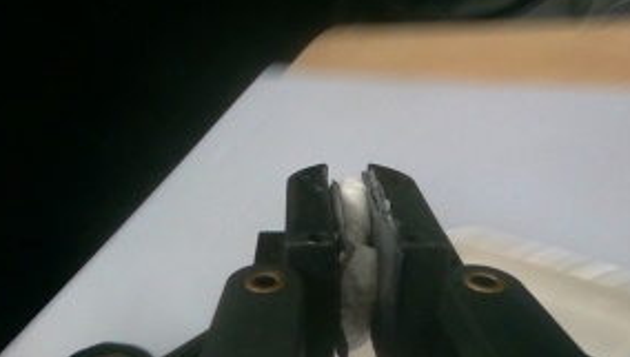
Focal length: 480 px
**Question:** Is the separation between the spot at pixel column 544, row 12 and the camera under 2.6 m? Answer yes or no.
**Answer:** yes

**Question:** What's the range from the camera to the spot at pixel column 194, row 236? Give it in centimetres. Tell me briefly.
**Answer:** The range from the camera to the spot at pixel column 194, row 236 is 41.8 cm.

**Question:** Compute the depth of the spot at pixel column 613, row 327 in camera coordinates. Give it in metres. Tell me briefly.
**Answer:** Along the camera's viewing axis, the spot at pixel column 613, row 327 is 0.222 m out.

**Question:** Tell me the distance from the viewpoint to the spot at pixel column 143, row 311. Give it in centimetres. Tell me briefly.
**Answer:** The distance from the camera to the spot at pixel column 143, row 311 is 38.2 cm.

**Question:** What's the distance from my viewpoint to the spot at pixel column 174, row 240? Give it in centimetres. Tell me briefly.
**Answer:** The depth of the spot at pixel column 174, row 240 is 42.7 cm.

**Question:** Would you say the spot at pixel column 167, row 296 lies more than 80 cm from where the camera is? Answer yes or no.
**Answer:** no

